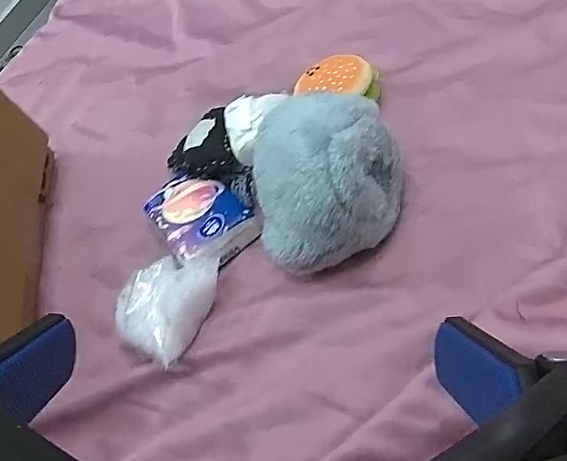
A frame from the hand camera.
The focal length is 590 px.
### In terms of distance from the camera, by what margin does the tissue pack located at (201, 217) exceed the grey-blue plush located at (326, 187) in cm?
Approx. 8 cm

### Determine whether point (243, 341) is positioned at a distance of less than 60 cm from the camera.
Yes

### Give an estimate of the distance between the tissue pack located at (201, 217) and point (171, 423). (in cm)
Approx. 13 cm

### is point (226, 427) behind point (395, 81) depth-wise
No

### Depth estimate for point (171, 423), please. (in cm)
Approx. 32 cm

